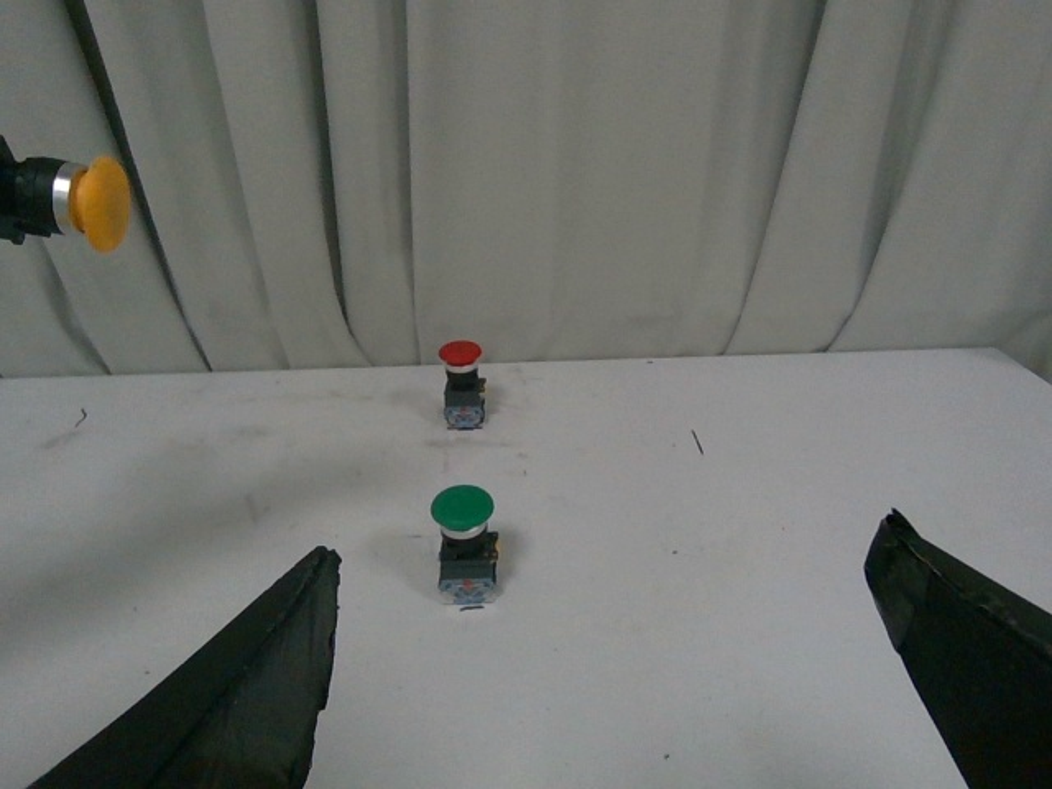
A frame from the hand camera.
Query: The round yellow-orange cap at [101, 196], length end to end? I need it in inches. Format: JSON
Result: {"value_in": 1.8}
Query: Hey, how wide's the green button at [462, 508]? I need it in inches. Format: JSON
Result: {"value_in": 1.5}
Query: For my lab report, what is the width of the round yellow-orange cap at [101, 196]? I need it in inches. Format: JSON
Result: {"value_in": 1.1}
